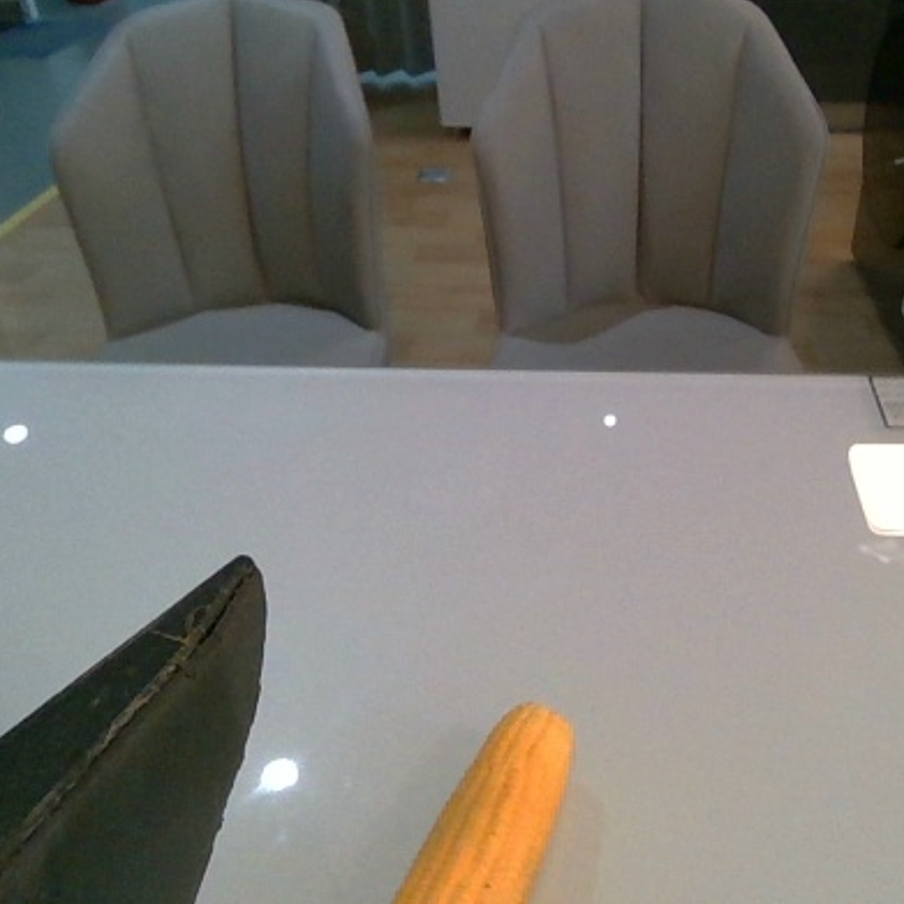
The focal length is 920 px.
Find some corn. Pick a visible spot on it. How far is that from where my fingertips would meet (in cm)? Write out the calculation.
Where the fingertips would meet: at (639, 597), depth ≈ 10.0 cm
Corn: at (484, 824), depth ≈ 38.7 cm
Ahead = object depth − fingertip depth = 38.7 − 10.0 = 28.7 cm
Right of the fingertips ≈ -4.3 cm
Down from the fingertips ≈ 16.1 cm
Straight-line distance = √(ahead² + right² + down²) = √(28.7² + (-4.3)² + 16.1²) = 33.2 cm
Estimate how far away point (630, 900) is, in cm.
41.1
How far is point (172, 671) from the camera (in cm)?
8.0
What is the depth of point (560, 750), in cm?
43.2
